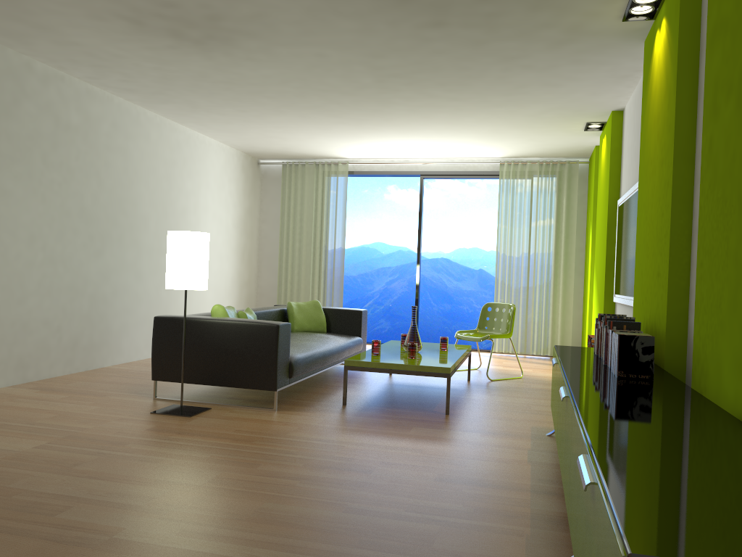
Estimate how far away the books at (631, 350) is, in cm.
306.2
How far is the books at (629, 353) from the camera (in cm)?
299.7
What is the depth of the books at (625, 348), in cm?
327.4
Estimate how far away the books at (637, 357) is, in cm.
292.4
